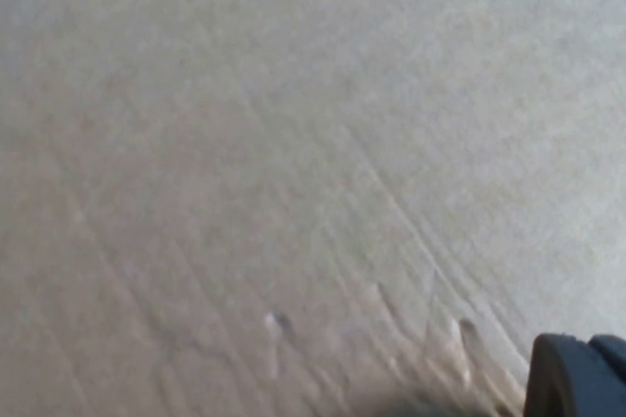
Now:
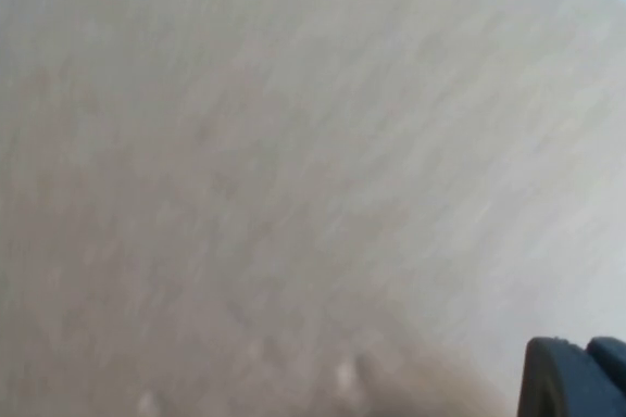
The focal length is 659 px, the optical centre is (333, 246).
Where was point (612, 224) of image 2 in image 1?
out of view
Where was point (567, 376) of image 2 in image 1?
on the gripper
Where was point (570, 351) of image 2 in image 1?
on the gripper
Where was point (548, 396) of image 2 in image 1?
on the gripper
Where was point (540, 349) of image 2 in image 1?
on the gripper
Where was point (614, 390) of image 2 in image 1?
on the gripper
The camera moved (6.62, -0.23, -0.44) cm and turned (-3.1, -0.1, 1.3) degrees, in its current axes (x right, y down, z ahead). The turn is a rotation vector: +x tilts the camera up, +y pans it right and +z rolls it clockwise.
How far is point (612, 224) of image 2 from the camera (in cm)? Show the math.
In image 1: out of view, so can't triangulate
Depth by eye ≈ 19.1 cm
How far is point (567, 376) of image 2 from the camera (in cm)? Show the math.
In image 1: it moves with the camera, so can't triangulate
Depth by eye ≈ 9.9 cm
